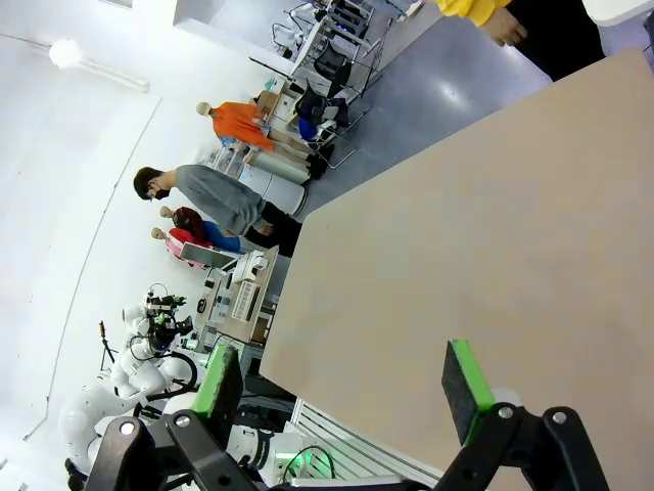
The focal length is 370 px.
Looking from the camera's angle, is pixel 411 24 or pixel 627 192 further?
pixel 411 24

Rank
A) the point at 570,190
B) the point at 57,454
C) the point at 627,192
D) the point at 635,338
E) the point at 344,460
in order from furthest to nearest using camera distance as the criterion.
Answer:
1. the point at 57,454
2. the point at 344,460
3. the point at 570,190
4. the point at 627,192
5. the point at 635,338

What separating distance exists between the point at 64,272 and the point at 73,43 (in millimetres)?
2653

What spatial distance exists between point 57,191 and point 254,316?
2975mm

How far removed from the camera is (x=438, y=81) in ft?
8.586

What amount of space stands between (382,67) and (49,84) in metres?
4.062

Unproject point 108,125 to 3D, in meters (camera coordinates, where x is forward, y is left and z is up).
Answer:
(3.611, 2.555, 1.481)

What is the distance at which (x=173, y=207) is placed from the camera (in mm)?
3928

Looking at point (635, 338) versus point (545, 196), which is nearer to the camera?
point (635, 338)

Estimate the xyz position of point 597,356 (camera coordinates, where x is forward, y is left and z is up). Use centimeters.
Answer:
(30.7, -28.4, -11.0)

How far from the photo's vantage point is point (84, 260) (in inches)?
132.60

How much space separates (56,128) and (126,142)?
0.924m

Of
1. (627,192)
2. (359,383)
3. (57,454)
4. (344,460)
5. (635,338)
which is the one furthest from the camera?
(57,454)

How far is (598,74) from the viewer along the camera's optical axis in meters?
0.398

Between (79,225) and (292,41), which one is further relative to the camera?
(292,41)

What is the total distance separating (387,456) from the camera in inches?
27.96

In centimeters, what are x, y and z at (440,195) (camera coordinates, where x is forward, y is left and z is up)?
(67.3, -21.3, 10.7)

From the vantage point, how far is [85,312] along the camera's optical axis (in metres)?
3.317

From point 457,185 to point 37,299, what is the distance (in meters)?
4.162

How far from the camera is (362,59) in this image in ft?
14.156

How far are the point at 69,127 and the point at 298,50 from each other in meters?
2.846

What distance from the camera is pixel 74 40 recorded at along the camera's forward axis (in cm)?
304.7

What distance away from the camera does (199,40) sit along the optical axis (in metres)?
3.327
